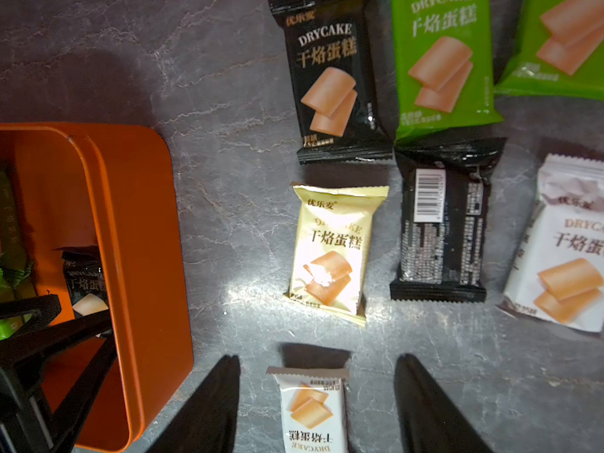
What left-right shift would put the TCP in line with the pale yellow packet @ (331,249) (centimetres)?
Right 0.9 cm
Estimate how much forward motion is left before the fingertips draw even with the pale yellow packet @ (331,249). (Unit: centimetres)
8.3 cm
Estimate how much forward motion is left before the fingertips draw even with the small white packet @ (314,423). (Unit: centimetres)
5.7 cm
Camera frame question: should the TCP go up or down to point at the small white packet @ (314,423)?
Down
